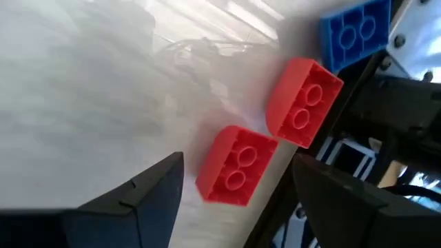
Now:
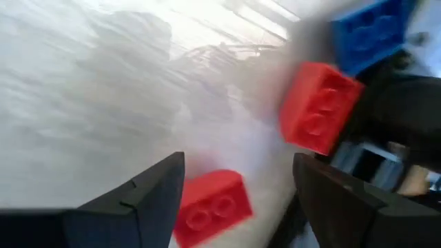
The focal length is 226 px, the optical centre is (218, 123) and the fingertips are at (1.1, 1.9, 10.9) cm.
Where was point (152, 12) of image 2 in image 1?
[136, 2]
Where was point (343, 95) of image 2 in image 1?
[327, 91]
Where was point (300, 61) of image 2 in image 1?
[287, 57]
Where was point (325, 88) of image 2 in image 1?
[311, 84]
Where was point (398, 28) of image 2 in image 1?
[380, 29]
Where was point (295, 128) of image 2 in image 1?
[281, 122]
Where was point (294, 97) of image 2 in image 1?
[281, 92]
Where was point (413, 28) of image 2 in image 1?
[394, 29]
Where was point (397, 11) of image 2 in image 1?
[379, 12]
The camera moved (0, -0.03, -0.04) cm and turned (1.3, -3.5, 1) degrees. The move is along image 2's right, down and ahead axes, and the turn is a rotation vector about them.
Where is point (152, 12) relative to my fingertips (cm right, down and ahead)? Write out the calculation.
In image 1: (136, 2)
Lens distortion: small
With the camera's turn undone = (136, 2) rotated by (-1.3, 3.5, -1) degrees = (150, 12)
Parallax in x = 150 - 152 = -2 px, too small to triangulate
Depth: about 10.8 cm
Right of the camera = (x - centre x) * depth / focal length = (152 - 218) * 10.8 / 226 = -3.2 cm
Down from the camera = (y - centre y) * depth / focal length = (12 - 123) * 10.8 / 226 = -5.3 cm
From the fingertips = (right, down, depth) - fingertips = (-3.2, -5.3, 10.8) - (1.1, 1.9, 10.9) = (-4.3, -7.2, -0.1) cm
Between the fingers? no
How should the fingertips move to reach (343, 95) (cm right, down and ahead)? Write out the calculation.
In image 1: (327, 91)
Lens distortion: small
With the camera's turn undone = (327, 91) rotated by (-1.3, 3.5, -1) degrees = (344, 93)
Parallax in y = 93 - 95 = -2 px, too small to triangulate
Depth: about 13.8 cm
Right of the camera = (x - centre x) * depth / focal length = (343 - 218) * 13.8 / 226 = 7.6 cm
Down from the camera = (y - centre y) * depth / focal length = (95 - 123) * 13.8 / 226 = -1.7 cm
From the fingertips = (right, down, depth) - fingertips = (7.6, -1.7, 13.8) - (1.1, 1.9, 10.9) = (6.5, -3.6, 2.9) cm
Between the fingers? no
